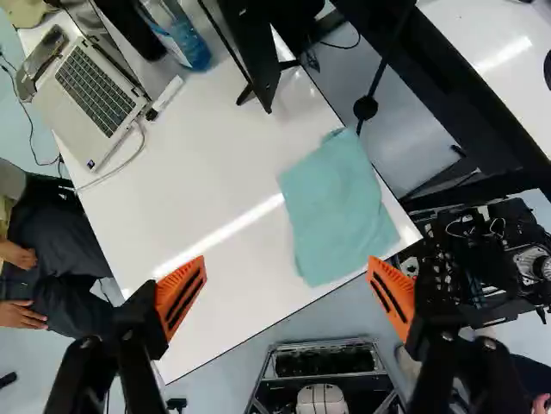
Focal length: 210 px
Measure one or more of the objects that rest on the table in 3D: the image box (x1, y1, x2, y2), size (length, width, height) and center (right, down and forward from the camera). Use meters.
1. teal cloth: [279, 129, 399, 285]; [0.244, 0.182, 0.033]; [0.101, 0.001, 0.373] m

